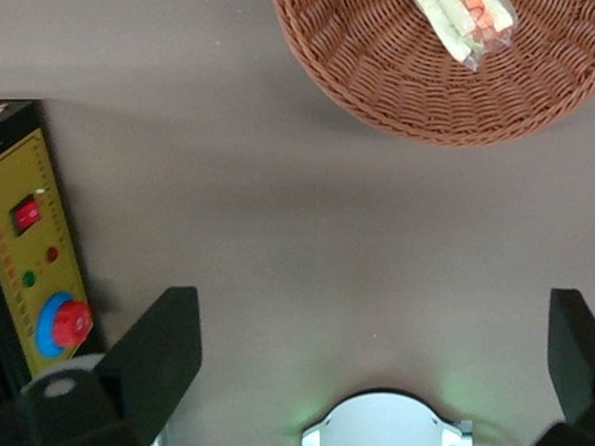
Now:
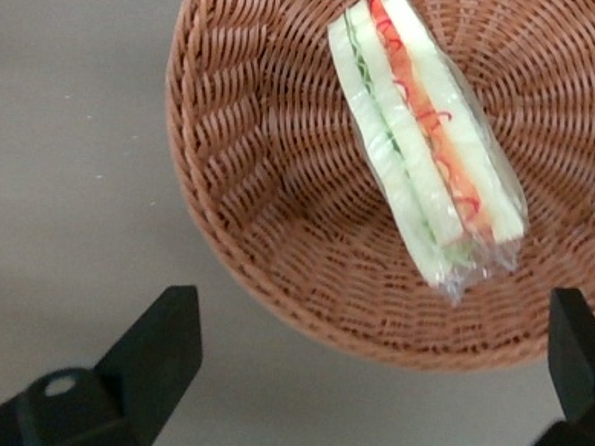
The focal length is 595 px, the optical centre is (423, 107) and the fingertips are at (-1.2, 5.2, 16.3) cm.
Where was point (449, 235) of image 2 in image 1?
[467, 29]
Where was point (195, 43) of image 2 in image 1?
out of view
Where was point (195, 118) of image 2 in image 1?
out of view
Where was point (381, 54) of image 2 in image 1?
out of view
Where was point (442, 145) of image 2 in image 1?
out of view
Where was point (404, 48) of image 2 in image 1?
out of view
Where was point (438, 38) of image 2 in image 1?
out of view
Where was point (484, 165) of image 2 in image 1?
out of view
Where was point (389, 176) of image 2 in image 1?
[425, 1]
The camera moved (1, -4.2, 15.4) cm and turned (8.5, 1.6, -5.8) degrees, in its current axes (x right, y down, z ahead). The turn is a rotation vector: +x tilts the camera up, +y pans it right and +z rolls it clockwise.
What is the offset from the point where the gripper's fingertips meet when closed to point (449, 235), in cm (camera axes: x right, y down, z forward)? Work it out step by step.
In image 1: (467, 29)
Lens distortion: small
Without the rotation = (467, 29) rotated by (-8.5, -1.6, 5.8) degrees = (453, 122)
Shift in y = 122 - 235 = -113 px
Pixels from centre = 122 - 107 = 15 px
Depth = (focal length × move down - pixels from centre × move ahead) / shift = (595 × (-4.2) - 15 × 15.4) / (-113) = (-2499 - 231) / (-113) = -2730 / (-113) = 24.2 cm
Right of the camera = (x - centre x) × depth / focal length = (449 - 423) × 24.2 / 595 = 1.1 cm
Down from the camera = (y - centre y) × depth / focal length = (235 - 107) × 24.2 / 595 = 5.2 cm
From the fingertips = (right, down, depth) - fingertips = (1.1, 5.2, 24.2) - (-1.2, 5.2, 16.3) = (2.3, 0.0, 7.9) cm
Between the fingers? no
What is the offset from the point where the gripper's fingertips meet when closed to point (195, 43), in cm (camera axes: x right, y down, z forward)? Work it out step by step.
In image 1: out of view, so can't triangulate
Depth by eye ≈ 29.0 cm
Right of the camera = (x - centre x) × depth / focal length = (195 - 423) × 29.0 / 595 = -11.1 cm
Down from the camera = (y - centre y) × depth / focal length = (43 - 107) × 29.0 / 595 = -3.1 cm
From the fingertips = (right, down, depth) - fingertips = (-11.1, -3.1, 29.0) - (-1.2, 5.2, 16.3) = (-9.9, -8.3, 12.7) cm
Between the fingers? no
